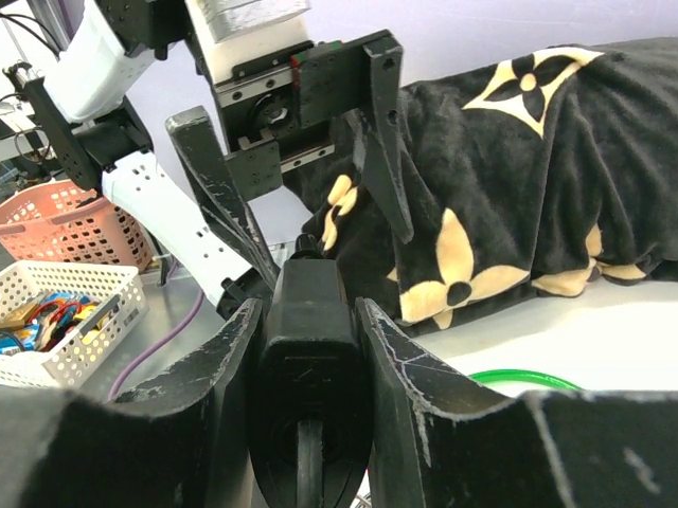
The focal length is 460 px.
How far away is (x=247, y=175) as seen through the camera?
292 mm

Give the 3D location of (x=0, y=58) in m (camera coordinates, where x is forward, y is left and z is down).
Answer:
(3.513, 2.714, -1.568)

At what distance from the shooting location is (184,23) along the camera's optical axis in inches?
12.13

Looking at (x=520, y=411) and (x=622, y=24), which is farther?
(x=622, y=24)

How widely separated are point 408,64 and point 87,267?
0.61 metres

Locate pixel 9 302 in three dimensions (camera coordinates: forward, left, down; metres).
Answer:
(0.774, 0.582, 0.085)

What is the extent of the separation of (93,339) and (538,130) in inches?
25.10

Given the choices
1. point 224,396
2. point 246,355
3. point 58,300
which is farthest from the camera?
point 58,300

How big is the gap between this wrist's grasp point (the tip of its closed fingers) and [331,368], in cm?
5.0

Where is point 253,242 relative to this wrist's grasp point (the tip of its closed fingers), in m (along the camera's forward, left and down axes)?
(0.120, 0.042, -0.024)

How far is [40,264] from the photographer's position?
2.583 feet

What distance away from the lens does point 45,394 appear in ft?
0.11

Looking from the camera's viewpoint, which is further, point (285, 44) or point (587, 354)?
point (587, 354)

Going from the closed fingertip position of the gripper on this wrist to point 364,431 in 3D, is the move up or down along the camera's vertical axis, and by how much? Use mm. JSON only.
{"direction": "down", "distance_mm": 24}

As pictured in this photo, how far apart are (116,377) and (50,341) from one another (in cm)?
14.0

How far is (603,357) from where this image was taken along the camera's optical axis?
0.50 m

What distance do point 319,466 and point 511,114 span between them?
529 mm

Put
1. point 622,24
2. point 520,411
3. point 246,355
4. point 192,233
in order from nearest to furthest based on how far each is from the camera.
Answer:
point 520,411 < point 246,355 < point 192,233 < point 622,24

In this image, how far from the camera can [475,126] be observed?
0.55 metres

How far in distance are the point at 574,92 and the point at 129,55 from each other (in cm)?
46.6

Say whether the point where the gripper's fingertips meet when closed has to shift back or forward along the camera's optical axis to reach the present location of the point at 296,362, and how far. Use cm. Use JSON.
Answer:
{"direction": "back", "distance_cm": 5.0}

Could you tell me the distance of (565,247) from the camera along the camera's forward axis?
1.754ft

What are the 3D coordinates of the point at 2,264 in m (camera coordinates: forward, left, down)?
(3.064, 2.352, 0.070)

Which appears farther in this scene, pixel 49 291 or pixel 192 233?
pixel 49 291

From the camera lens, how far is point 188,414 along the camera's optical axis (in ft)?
0.20

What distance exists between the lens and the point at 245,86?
0.24m

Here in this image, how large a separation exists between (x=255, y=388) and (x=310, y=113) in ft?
0.68
